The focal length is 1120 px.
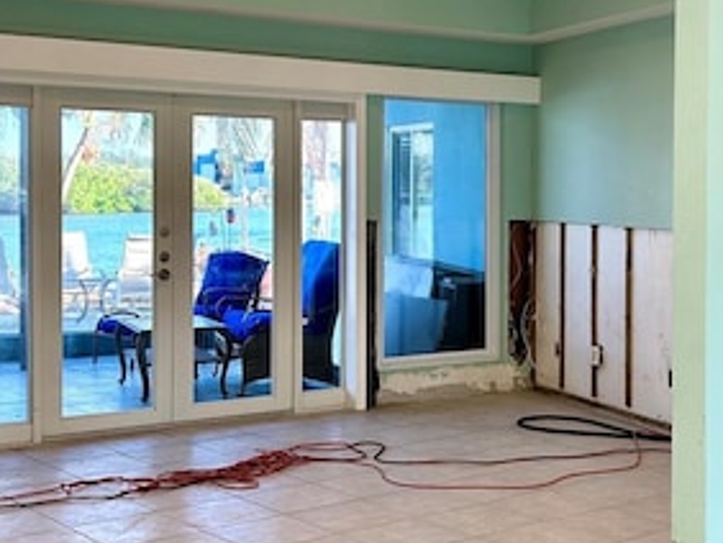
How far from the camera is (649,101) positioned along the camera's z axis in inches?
285

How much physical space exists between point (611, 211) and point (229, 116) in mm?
2670

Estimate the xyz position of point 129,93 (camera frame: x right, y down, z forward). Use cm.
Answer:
(-142, -111, 705)

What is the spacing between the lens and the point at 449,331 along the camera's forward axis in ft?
27.6

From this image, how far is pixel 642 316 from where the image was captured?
24.3ft

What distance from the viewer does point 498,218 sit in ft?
27.7

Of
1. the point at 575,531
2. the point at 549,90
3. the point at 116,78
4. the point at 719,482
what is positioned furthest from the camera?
the point at 549,90

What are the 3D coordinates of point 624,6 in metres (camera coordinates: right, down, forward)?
(1.67, -1.69, 6.94)

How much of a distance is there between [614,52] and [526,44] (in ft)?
3.12

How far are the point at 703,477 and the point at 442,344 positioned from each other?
482 cm

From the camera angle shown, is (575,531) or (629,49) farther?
(629,49)

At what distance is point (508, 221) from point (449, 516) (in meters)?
3.50

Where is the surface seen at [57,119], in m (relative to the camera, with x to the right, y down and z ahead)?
(-1.81, -0.92, 6.88)

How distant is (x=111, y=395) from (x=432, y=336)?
7.82 ft

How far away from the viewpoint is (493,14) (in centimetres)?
777

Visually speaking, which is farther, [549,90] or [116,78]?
[549,90]

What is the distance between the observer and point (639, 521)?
5232 millimetres

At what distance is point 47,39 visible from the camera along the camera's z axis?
6614 mm

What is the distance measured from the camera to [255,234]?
7.53 metres

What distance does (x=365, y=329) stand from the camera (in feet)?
25.6

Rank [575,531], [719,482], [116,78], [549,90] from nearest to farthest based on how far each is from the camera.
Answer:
[719,482], [575,531], [116,78], [549,90]

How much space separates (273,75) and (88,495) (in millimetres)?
2897
